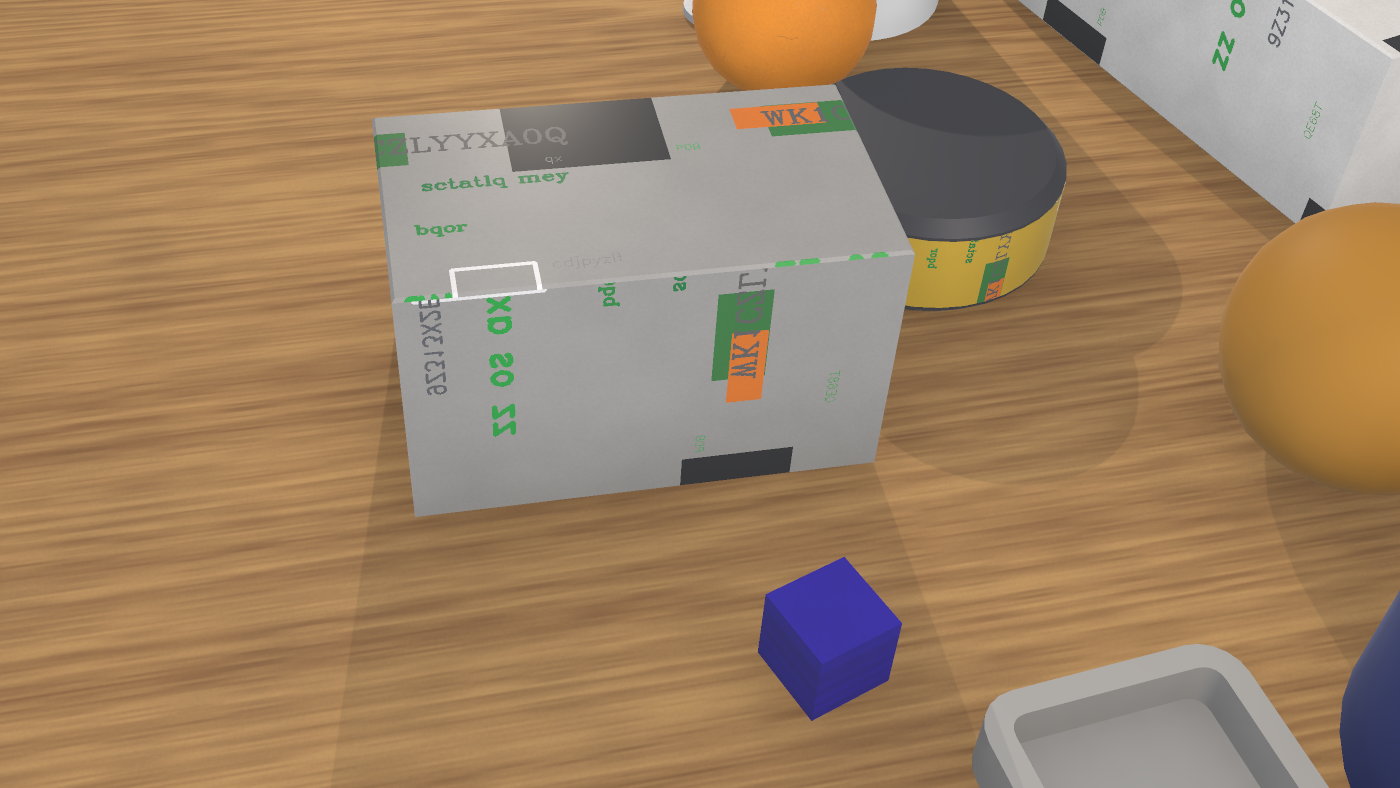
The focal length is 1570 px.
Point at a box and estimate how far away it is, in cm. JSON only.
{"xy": [637, 293], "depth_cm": 36.3}
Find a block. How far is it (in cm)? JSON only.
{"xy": [828, 637], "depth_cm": 35.5}
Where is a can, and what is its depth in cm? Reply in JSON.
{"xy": [960, 180], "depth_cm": 45.9}
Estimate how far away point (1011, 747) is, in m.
0.345
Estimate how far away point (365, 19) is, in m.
0.567
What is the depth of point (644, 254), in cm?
36.6
